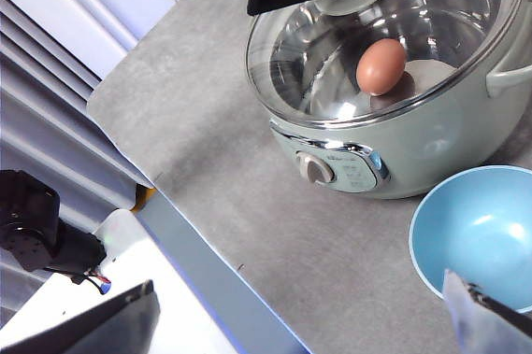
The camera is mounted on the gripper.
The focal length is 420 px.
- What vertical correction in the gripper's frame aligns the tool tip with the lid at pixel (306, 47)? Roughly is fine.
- For the arm to point straight at the lid at pixel (306, 47), its up/down shift in the gripper frame is 7 cm up.
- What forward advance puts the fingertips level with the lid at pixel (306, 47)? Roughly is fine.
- It's 36 cm.
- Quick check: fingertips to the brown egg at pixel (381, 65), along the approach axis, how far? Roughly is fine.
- 30 cm ahead.
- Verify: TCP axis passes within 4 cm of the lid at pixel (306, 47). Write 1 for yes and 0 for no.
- 0
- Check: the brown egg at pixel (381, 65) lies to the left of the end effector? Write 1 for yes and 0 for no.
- 0
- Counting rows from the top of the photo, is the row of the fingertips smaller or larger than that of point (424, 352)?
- The row number is smaller for the fingertips.
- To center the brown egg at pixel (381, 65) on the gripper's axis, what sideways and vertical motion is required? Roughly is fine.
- The gripper should go 7 cm right and 6 cm up.
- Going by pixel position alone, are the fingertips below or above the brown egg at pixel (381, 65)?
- In the image, the fingertips are below the brown egg at pixel (381, 65).
